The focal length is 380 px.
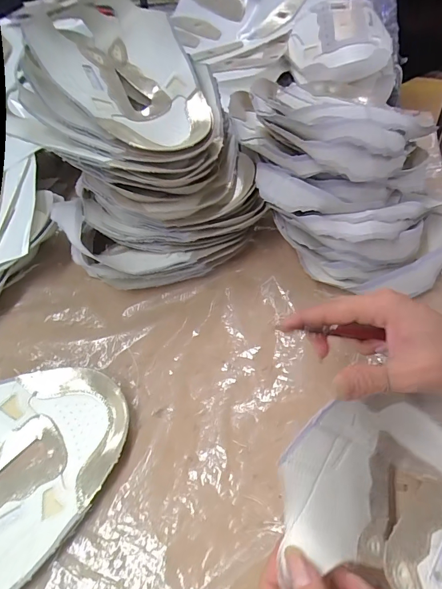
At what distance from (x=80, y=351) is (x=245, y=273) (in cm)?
19.9

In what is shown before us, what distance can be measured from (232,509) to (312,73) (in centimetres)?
66.5

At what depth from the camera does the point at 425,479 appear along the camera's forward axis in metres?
0.28

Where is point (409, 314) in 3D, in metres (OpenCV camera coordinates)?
(0.126, 0.014, 0.255)

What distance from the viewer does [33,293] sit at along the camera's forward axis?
43.9cm

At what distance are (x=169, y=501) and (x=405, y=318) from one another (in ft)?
0.74

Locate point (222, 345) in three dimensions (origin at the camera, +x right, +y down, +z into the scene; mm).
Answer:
(2, 51, 384)

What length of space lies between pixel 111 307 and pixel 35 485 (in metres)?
0.18

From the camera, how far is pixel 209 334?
0.39 meters

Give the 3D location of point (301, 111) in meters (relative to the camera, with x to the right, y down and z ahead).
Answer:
(0.081, -0.183, 0.376)

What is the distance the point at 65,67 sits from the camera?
38.0 cm

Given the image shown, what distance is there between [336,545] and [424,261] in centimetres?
28.7

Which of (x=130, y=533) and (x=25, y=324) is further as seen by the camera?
(x=25, y=324)

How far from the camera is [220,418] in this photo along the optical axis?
340mm

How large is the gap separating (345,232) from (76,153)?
272mm

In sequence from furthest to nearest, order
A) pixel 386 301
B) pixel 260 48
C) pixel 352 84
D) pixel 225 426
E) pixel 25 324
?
pixel 260 48
pixel 352 84
pixel 25 324
pixel 225 426
pixel 386 301

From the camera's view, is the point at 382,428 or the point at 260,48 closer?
the point at 382,428

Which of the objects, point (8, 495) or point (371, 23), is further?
point (371, 23)

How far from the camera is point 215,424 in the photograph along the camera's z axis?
1.107 feet

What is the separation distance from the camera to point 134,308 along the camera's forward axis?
418 millimetres

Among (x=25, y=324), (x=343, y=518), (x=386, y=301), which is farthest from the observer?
(x=25, y=324)

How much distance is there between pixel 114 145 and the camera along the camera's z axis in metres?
0.37

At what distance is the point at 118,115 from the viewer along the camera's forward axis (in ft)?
1.27
